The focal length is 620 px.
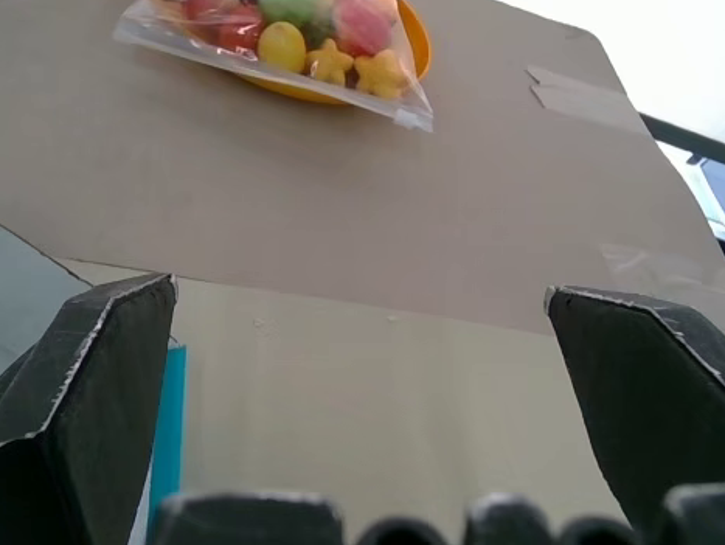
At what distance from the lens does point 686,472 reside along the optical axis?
0.071 meters

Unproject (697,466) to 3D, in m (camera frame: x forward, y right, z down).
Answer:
(0.070, 0.037, 0.021)

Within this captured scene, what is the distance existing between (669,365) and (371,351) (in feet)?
0.656

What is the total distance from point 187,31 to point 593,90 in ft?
1.354

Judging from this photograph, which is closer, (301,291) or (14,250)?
(14,250)

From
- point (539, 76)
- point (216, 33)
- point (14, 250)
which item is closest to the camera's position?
point (14, 250)

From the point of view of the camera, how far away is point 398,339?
0.281 metres

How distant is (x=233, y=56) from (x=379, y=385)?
0.194 m

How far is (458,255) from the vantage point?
34.4 centimetres

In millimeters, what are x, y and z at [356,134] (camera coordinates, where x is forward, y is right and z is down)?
(381, -4, -86)

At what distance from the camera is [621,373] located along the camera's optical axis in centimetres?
8.4

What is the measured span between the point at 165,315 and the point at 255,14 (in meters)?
0.289

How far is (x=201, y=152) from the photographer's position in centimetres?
31.3

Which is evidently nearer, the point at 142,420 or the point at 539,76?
the point at 142,420

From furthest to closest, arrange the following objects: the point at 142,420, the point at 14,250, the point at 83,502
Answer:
the point at 14,250 > the point at 142,420 > the point at 83,502

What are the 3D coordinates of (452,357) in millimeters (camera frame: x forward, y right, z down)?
(288, 41, 39)

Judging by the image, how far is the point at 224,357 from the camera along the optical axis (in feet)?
0.776

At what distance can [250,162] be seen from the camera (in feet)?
1.063

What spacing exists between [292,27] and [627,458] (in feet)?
1.028

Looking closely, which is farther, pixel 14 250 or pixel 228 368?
pixel 228 368

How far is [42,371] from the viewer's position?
62 millimetres

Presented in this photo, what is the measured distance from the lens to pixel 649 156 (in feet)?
1.801

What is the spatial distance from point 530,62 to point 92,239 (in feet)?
1.510
